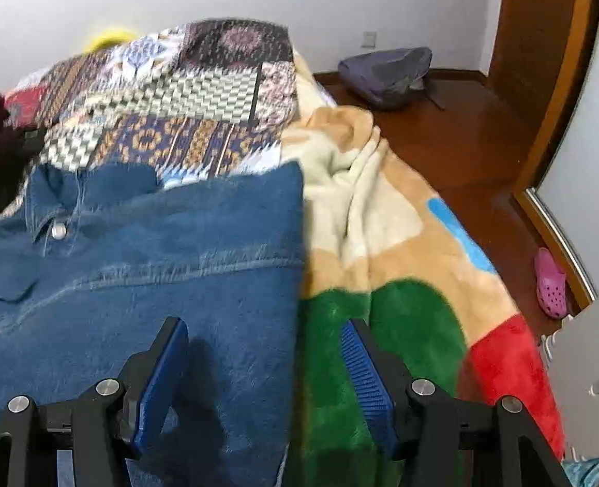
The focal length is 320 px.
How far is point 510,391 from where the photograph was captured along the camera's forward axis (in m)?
0.152

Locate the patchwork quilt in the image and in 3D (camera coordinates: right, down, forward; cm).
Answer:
[189,111], at (-17.2, -21.4, 46.3)

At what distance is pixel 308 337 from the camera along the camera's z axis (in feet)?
0.533

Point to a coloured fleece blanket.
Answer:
(396, 266)

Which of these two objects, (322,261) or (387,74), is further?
(387,74)

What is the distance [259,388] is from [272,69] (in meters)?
0.604

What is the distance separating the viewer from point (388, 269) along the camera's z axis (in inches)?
8.87

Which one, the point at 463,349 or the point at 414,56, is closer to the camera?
the point at 463,349

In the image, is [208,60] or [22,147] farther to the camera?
[208,60]

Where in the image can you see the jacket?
(148, 277)

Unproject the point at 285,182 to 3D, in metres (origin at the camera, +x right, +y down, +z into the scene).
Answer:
(-0.009, -0.040, 0.210)

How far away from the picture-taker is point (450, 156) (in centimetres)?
118.3

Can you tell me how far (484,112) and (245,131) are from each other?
1.579m

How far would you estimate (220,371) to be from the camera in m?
0.122

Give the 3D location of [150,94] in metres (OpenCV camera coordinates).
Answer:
(-0.262, -0.272, 0.487)

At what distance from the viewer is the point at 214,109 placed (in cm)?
47.5

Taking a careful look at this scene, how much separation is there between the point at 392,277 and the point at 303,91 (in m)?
0.423

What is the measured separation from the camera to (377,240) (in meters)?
0.248

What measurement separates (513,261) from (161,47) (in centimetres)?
115.0

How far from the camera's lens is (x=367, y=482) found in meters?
0.122
